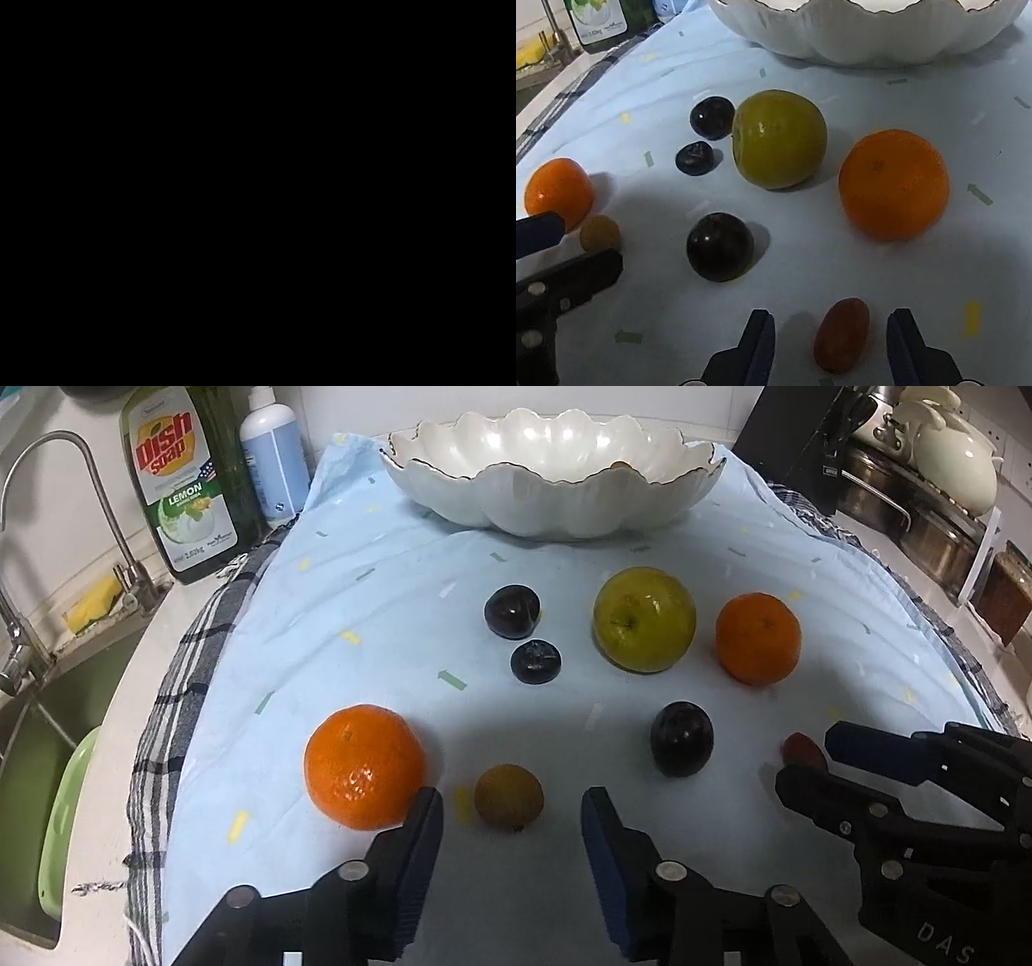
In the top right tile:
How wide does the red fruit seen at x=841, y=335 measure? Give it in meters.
Close to 0.018 meters.
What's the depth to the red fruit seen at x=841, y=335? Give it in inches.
Approximately 4.9 inches.
